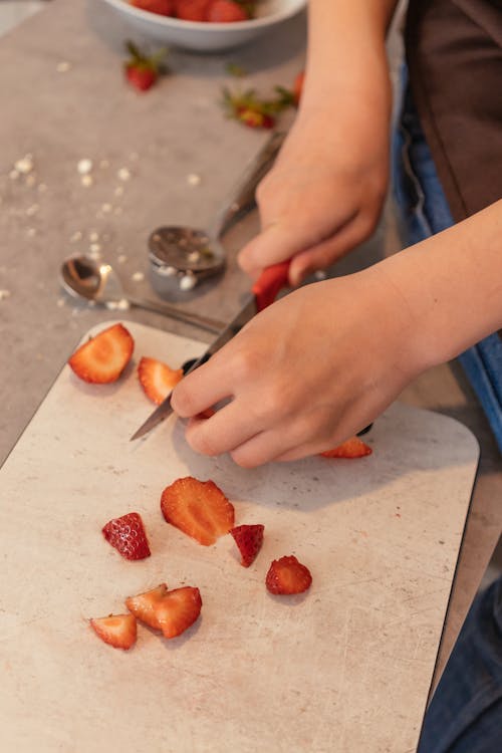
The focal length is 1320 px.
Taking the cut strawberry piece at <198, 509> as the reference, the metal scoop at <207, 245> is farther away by 12 cm.
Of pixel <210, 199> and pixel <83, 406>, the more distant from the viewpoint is pixel <210, 199>.
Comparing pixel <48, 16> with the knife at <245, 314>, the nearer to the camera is the knife at <245, 314>.
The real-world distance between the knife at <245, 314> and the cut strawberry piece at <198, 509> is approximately 11 cm.
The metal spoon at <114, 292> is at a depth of 72 cm.
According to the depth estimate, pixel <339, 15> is 75 cm from the camera.
